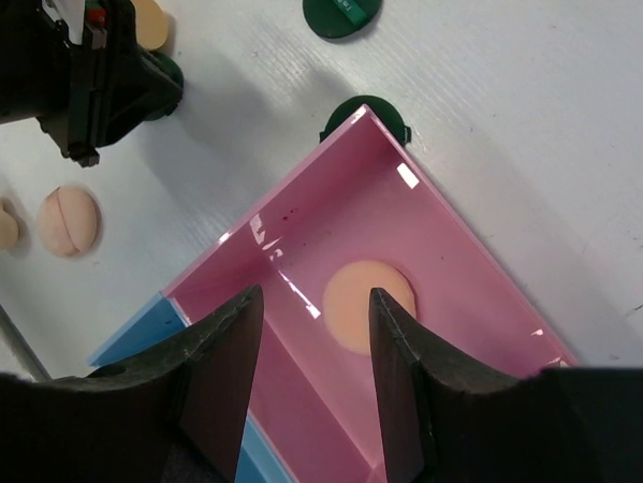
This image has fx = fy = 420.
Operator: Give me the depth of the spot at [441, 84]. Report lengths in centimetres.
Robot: around 25.7 centimetres
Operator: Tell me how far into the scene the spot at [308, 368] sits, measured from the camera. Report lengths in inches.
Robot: around 11.3 inches
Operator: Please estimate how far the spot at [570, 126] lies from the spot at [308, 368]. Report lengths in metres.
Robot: around 0.220 metres
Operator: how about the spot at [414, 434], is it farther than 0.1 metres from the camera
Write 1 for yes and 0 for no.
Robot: 0
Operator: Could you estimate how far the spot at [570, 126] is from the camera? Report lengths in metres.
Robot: around 0.235 metres
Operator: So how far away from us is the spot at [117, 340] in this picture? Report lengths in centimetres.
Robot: around 24.9 centimetres
